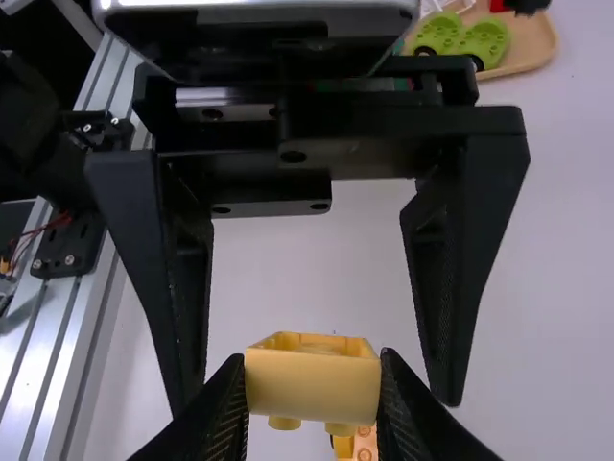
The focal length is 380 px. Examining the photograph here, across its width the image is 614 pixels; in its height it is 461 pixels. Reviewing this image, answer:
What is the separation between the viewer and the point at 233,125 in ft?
0.38

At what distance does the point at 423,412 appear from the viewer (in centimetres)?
6.3

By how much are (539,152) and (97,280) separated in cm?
43.4

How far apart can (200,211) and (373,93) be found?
0.250 ft

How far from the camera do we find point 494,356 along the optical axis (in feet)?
0.90

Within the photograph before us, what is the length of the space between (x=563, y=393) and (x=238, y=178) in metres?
0.26

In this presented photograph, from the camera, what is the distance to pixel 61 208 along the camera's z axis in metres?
0.39

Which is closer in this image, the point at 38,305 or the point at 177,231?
the point at 177,231

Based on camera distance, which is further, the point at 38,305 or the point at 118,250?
the point at 38,305

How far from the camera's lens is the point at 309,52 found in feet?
0.26

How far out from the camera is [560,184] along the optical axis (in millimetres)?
321

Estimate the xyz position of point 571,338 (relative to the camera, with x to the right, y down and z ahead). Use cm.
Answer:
(18.8, 7.4, 26.7)

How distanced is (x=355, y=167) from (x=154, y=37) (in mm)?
72

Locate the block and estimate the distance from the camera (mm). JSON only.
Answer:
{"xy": [312, 385], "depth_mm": 87}

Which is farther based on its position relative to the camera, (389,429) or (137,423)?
(137,423)

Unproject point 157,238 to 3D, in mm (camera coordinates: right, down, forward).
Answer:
(-40, 1, 99)

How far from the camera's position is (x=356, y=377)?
8.6 centimetres

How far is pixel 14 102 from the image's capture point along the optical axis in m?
0.29
